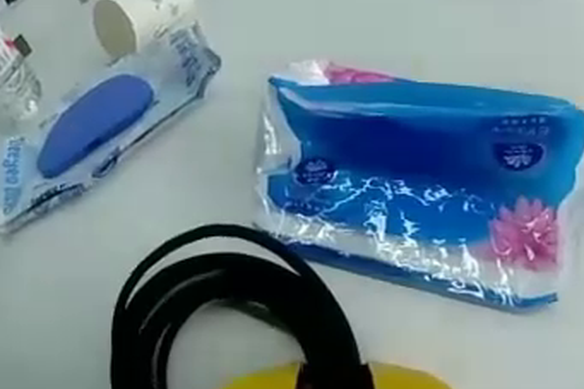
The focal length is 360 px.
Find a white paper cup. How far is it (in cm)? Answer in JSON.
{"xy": [141, 12], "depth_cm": 23.4}
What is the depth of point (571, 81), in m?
0.178
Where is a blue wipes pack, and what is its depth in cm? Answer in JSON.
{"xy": [449, 189], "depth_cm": 14.1}
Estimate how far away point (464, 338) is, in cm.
11.9
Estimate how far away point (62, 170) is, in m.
0.201
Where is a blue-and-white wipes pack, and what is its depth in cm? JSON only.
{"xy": [76, 146], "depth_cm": 20.4}
